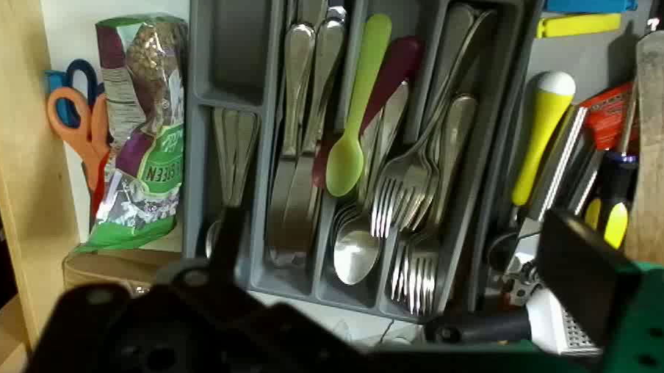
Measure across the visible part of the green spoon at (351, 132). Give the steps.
Real size: about 15.9 cm
Opposite edges: (338, 196), (376, 14)
Apparent size = sqrt((376 - 338)^2 + (196 - 14)^2) = 186 px
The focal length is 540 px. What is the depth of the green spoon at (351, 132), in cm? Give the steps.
Distance from the camera = focal length * real size / apparent size = 540 * 15.9 / 186 = 46.2 cm
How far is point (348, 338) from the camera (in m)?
0.573
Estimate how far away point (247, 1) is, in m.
0.460
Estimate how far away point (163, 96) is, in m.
0.445
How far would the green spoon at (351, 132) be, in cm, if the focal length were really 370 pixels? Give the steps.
Distance from the camera = focal length * real size / apparent size = 370 * 15.9 / 186 = 31.6 cm
